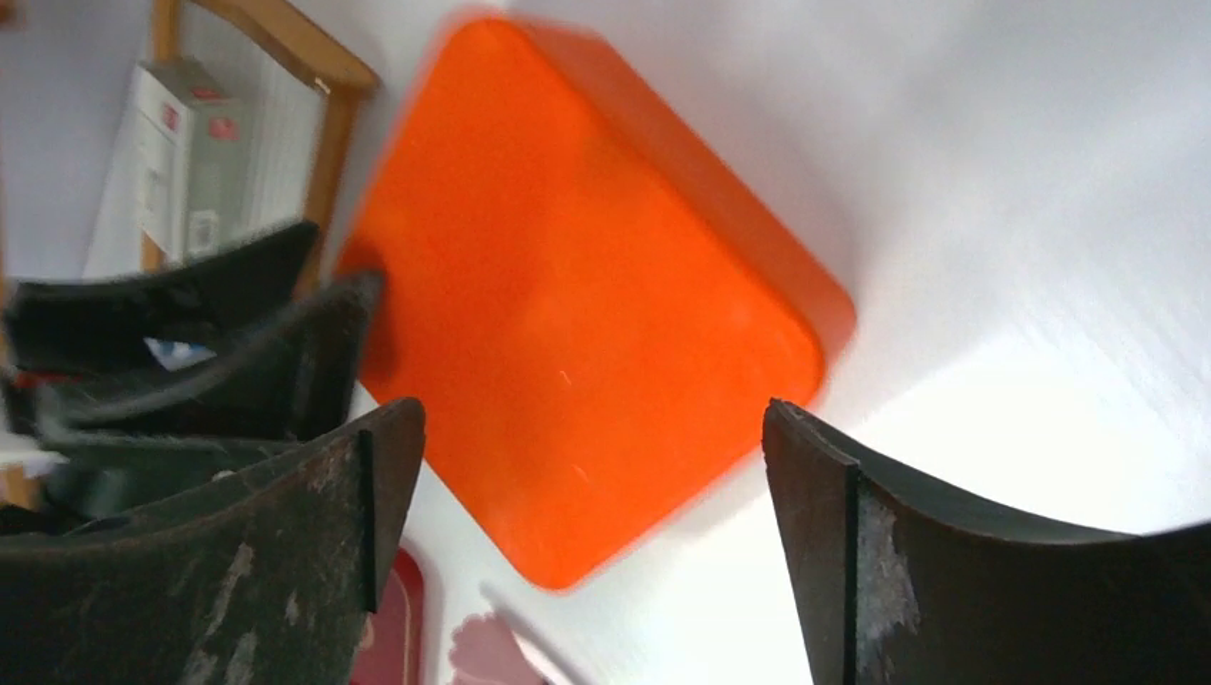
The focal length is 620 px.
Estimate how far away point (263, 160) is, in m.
0.398
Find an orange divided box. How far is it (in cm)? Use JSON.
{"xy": [611, 306], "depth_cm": 22.0}
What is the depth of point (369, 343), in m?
0.294
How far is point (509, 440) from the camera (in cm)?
26.6
